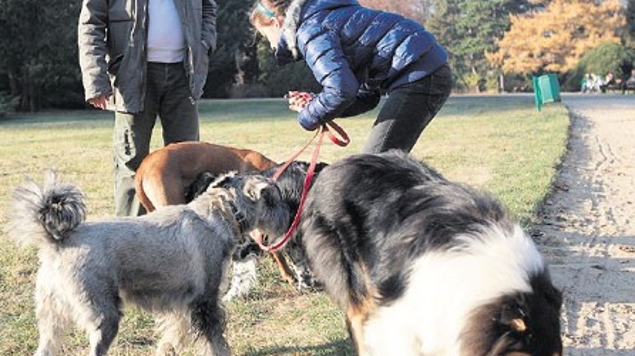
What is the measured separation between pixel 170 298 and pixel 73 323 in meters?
0.53

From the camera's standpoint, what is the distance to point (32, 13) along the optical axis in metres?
28.9

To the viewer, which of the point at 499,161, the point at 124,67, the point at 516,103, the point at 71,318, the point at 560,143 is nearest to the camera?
the point at 71,318

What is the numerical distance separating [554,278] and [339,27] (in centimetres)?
263

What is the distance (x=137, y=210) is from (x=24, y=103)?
1150 inches

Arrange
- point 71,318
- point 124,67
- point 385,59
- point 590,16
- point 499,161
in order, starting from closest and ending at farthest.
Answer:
point 71,318, point 385,59, point 124,67, point 499,161, point 590,16

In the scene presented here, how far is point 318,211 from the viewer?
416 centimetres

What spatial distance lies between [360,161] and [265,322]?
156cm

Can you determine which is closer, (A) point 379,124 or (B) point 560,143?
(A) point 379,124

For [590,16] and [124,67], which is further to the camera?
[590,16]

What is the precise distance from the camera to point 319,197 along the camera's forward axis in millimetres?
4184

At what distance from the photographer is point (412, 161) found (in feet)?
13.7

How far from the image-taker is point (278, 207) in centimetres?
478

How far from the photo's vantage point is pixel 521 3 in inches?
2611

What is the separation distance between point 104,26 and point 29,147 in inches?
460

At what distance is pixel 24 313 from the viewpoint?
521 centimetres

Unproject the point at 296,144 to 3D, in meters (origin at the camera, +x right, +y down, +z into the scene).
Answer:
(-0.43, -0.69, 15.49)

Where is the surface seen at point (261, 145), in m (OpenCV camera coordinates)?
(-1.16, -0.66, 15.46)

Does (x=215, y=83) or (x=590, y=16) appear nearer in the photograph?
(x=215, y=83)

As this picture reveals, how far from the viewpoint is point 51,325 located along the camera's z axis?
3844 millimetres

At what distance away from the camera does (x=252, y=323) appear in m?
5.11

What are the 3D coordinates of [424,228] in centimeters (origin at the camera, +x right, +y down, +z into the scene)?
(49, 23, 351)

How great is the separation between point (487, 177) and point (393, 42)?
19.8 ft
